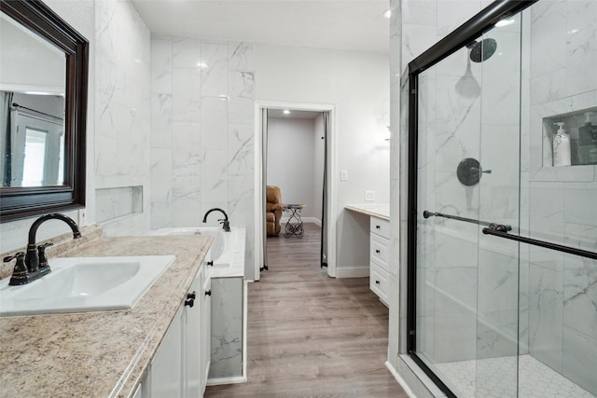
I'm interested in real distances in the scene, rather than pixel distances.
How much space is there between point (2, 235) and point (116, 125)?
58.7 inches

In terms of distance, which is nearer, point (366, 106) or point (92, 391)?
point (92, 391)

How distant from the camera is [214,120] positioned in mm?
3465

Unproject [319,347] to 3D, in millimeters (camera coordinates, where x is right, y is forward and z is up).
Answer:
(145, 2195, -1026)

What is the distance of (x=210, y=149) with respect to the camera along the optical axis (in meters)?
3.47

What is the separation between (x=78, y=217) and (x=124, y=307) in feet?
3.89

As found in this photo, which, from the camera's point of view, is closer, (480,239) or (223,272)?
(480,239)

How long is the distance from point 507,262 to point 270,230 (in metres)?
4.92

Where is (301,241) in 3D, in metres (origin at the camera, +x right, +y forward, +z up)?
(0.06, 5.77, -0.78)

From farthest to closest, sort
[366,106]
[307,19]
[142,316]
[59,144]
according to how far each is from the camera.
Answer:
[366,106]
[307,19]
[59,144]
[142,316]

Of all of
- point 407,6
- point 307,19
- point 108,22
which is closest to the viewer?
point 407,6

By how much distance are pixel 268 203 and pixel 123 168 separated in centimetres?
367

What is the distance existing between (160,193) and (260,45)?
1964mm

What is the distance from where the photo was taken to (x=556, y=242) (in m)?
1.60

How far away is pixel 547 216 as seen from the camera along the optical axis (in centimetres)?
162

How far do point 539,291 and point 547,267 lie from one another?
0.13 meters

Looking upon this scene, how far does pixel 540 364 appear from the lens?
1.67 m

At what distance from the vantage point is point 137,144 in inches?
117

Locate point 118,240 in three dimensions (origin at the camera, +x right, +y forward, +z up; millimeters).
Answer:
(-963, 1701, -220)

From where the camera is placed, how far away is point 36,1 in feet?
4.20

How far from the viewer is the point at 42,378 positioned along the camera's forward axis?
1.74ft

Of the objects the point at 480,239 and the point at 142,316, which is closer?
the point at 142,316

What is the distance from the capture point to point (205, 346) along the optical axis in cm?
159
